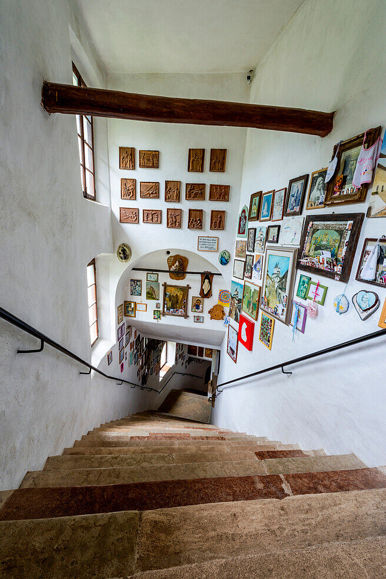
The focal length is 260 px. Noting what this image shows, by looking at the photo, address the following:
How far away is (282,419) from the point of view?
2565mm

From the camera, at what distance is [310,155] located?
7.72 ft

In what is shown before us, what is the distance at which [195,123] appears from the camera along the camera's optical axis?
2399mm

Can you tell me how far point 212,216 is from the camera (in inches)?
170

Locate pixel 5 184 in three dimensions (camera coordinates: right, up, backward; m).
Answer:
(-1.12, 0.62, -1.53)

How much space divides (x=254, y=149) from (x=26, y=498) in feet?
13.8

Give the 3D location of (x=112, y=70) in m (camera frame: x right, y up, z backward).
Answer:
(-1.20, 3.23, -3.89)

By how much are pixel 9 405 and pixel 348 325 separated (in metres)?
2.23

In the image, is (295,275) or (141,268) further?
(141,268)

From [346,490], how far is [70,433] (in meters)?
2.40

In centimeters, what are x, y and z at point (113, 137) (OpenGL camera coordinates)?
(-125, 237, -409)

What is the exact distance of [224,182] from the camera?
4187 millimetres

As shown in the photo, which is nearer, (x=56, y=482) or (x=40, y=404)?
(x=56, y=482)

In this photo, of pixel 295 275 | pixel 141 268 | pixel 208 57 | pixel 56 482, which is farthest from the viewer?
pixel 141 268

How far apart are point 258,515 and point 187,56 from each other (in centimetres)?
475

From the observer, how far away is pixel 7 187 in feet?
5.10

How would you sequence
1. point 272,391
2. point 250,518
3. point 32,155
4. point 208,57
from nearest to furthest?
point 250,518 → point 32,155 → point 272,391 → point 208,57

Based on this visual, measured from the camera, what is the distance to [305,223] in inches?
91.3

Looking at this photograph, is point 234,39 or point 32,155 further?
point 234,39

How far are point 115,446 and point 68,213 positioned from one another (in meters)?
2.30

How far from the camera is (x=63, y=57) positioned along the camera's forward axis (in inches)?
95.3

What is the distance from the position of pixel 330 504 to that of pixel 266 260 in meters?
2.40

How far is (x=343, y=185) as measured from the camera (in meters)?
1.89
